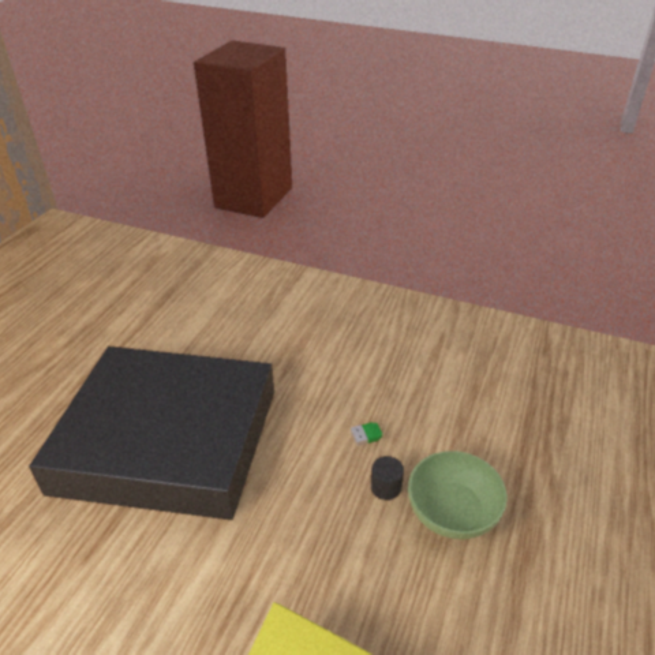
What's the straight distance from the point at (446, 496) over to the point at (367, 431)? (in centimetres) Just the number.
10.5
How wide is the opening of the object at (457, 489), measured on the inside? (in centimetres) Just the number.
8.5
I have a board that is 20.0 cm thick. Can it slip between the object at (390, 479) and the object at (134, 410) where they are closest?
no
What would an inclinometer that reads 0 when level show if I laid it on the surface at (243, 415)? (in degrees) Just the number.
1
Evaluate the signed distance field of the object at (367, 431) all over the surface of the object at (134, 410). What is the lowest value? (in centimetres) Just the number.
9.2
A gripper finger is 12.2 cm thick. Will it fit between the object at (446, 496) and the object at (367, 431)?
no
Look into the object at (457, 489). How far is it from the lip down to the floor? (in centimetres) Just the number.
2.6
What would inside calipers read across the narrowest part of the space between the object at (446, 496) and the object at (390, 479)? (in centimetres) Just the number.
0.7
